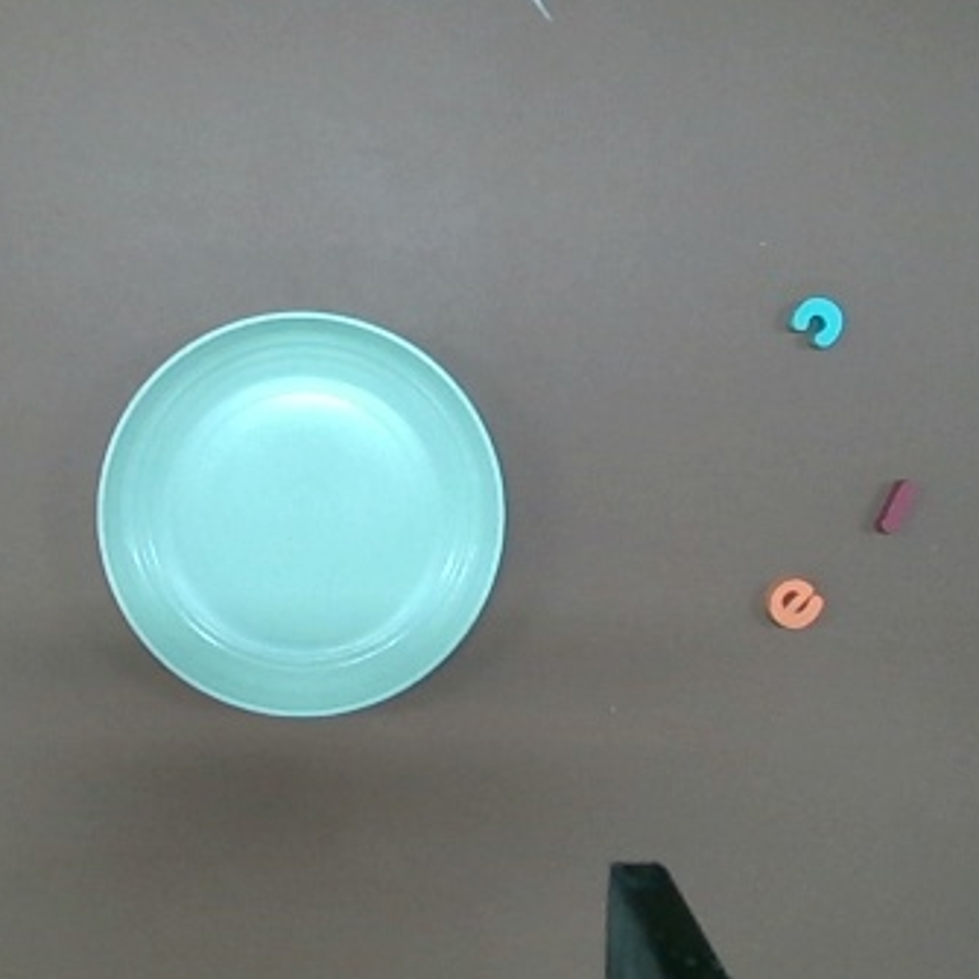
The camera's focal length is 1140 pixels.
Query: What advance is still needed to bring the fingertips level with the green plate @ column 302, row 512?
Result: About 40.3 cm along the axis.
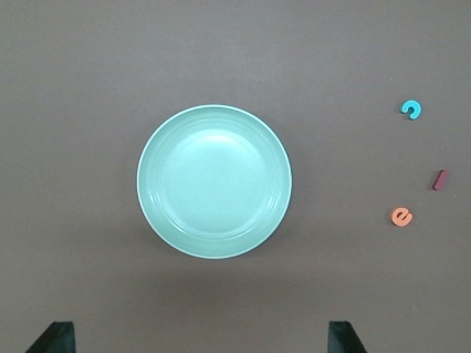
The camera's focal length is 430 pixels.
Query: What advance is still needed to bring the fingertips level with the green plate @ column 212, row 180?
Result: About 40.1 cm along the axis.
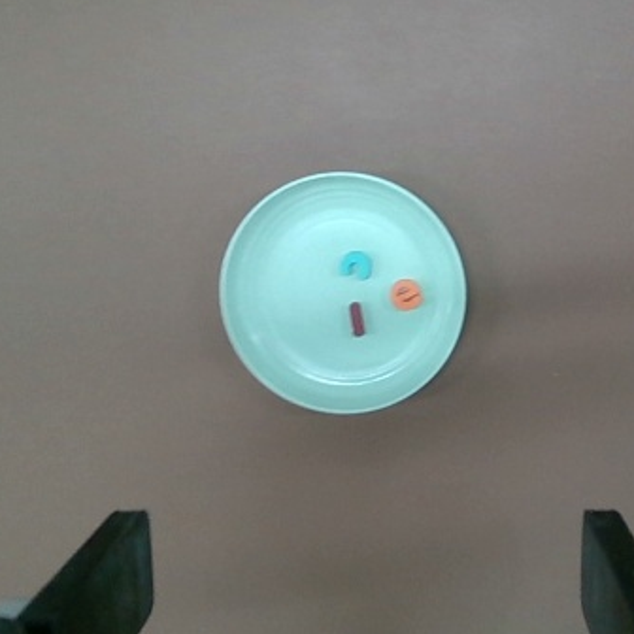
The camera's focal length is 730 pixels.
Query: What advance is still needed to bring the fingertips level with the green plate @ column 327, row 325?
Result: About 44.2 cm along the axis.
